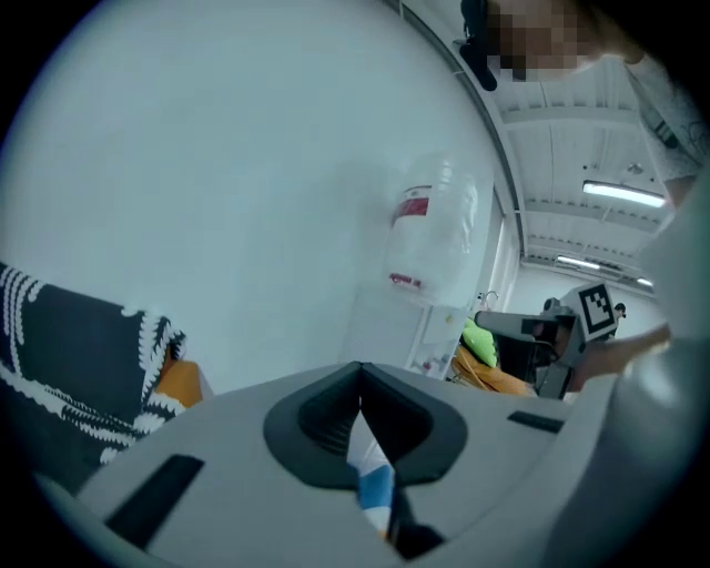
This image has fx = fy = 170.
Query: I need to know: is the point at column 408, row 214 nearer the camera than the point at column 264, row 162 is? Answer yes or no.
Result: No.
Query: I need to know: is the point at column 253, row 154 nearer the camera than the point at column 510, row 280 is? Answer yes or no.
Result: Yes.
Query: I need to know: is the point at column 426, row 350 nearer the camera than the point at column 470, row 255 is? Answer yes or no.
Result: Yes.
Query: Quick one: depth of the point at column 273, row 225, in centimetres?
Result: 40.1
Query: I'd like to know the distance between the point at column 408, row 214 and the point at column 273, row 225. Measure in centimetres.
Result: 39.2
